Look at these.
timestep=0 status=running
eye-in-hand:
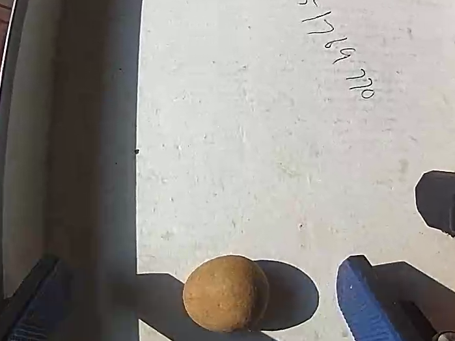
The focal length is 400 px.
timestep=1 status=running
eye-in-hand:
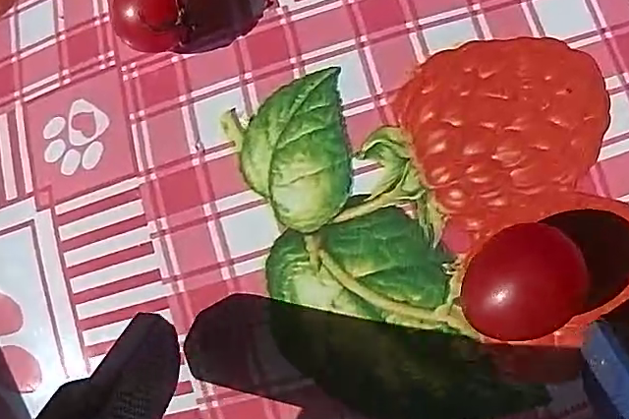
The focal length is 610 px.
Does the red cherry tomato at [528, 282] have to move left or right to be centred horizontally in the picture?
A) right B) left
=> B)
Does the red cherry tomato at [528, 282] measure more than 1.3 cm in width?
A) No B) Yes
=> B)
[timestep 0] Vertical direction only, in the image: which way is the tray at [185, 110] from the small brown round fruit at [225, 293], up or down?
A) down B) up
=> B)
